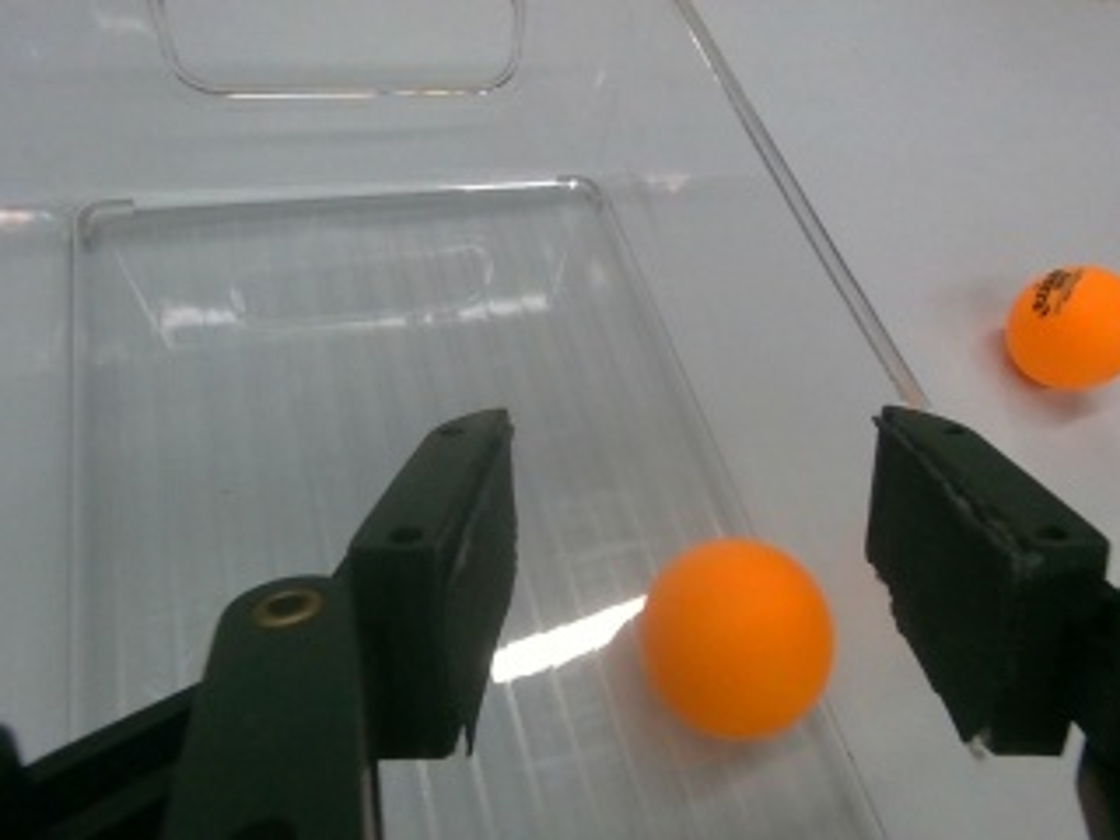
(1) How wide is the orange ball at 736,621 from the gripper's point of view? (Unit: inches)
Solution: 1.6 inches
